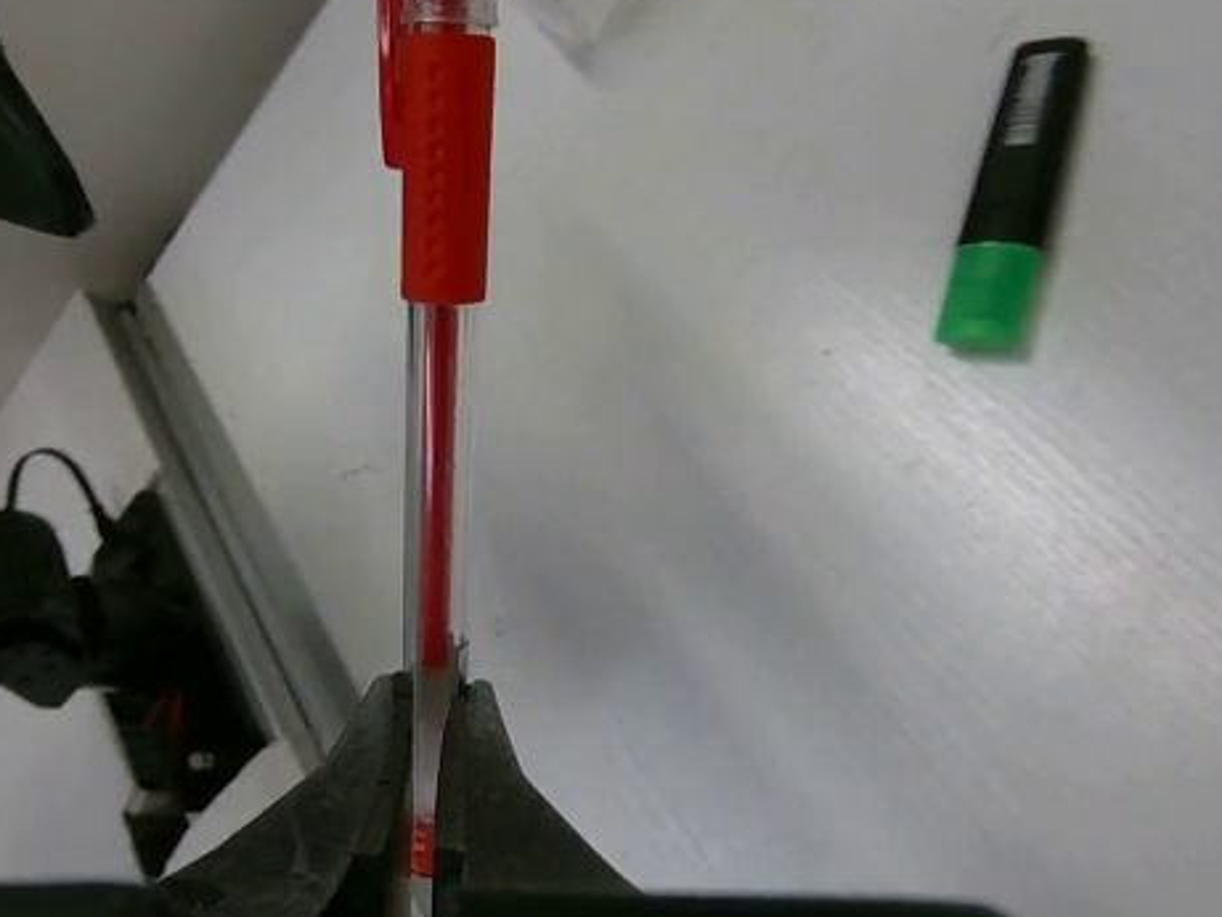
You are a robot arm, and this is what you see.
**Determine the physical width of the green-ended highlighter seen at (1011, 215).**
25mm

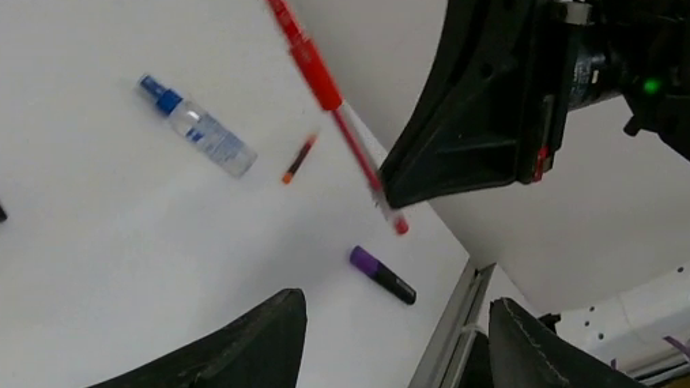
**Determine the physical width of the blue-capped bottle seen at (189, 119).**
33mm

